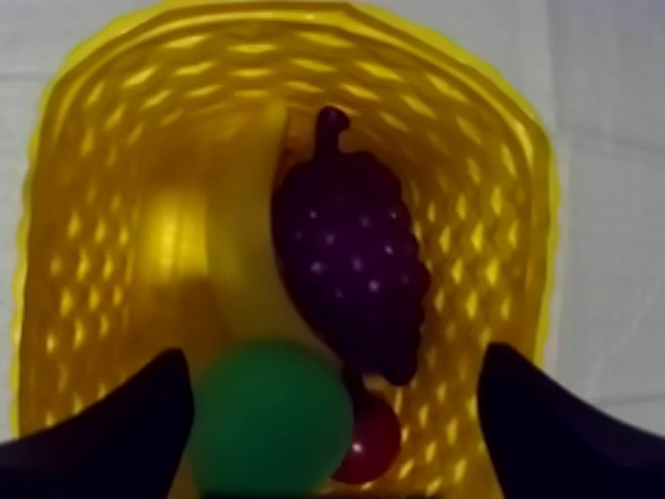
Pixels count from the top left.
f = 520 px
(1) What depth would a depth sensor at the camera report for point (523, 329) (m)? Roughly is fine.
Solution: 0.19 m
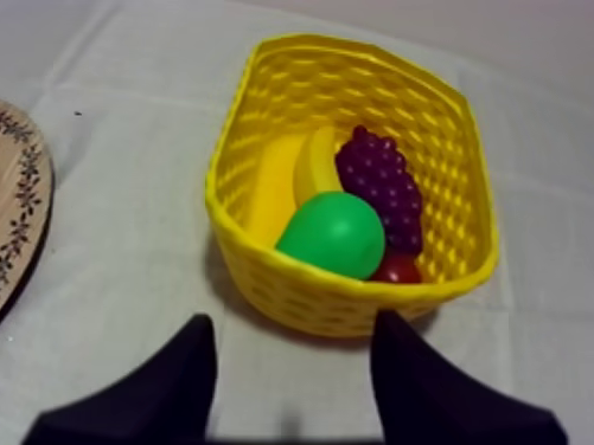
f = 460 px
(2) What depth would a depth sensor at the camera report for the banana at (320, 163) (m)? Roughly is fine.
Solution: 0.37 m
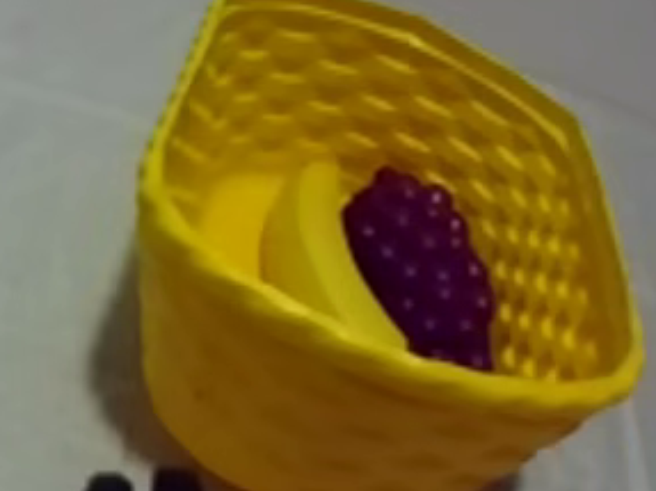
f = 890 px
(3) What depth would a depth sensor at the camera report for the banana at (298, 243) (m)? Roughly is fine.
Solution: 0.38 m
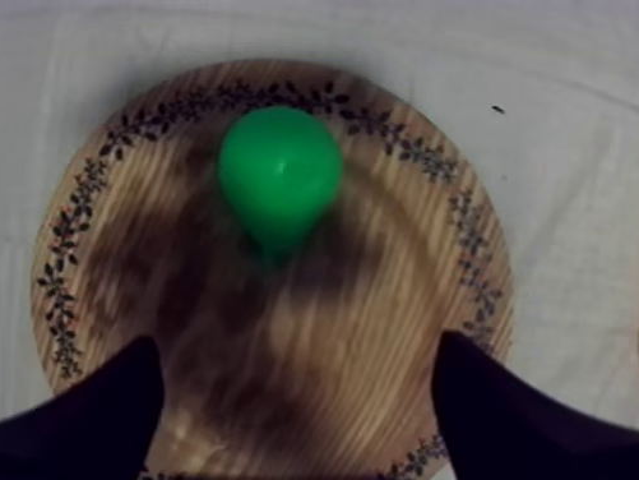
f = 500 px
(4) What depth would a depth sensor at the camera report for the board at (384, 319) (m)? Roughly is fine.
Solution: 0.30 m
